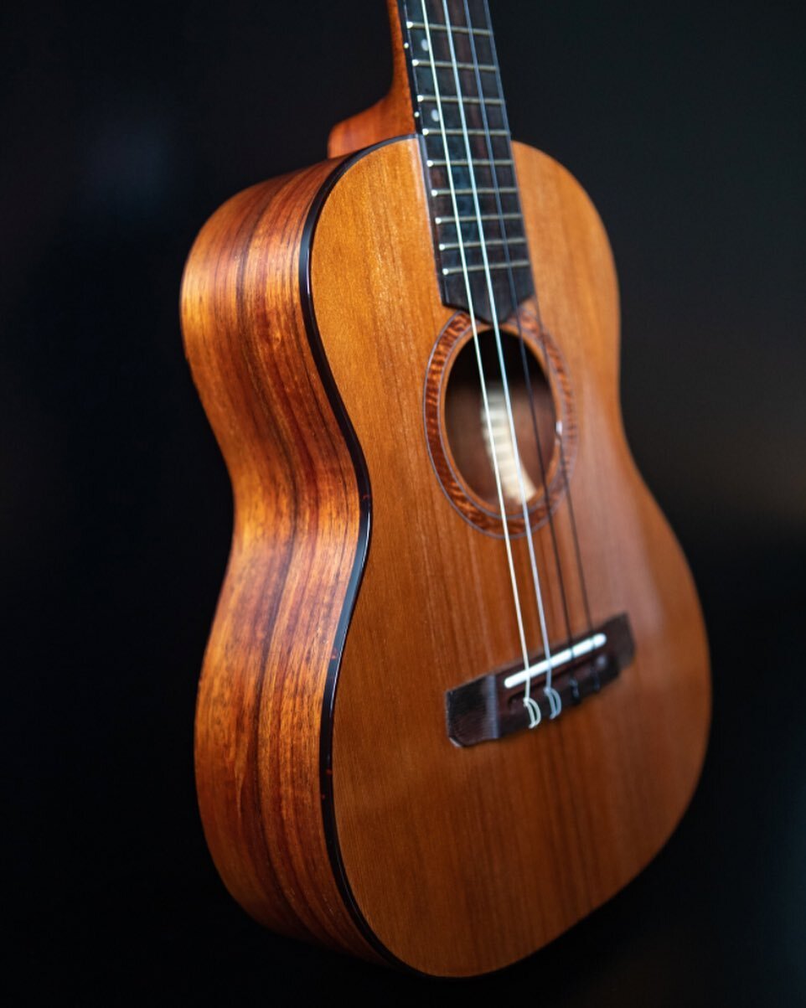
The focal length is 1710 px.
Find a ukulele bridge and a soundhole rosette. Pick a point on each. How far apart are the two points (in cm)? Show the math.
Ukulele bridge: pixel (566, 690), depth: about 64.1 cm
Soundhole rosette: pixel (473, 431), depth: about 66.2 cm
Difference in the image plane: about 10.3 cm
Depth difference = 66.2 - 64.1 = 2.1 cm
Total distance = sqrt(difference in the image plane^2 + depth difference^2) = sqrt(10.3^2 + 2.1^2) = 10.5 cm
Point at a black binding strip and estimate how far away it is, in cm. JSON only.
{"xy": [359, 547], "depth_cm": 57.5}
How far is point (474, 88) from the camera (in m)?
0.63
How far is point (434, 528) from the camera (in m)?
0.60
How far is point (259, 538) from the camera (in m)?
0.61
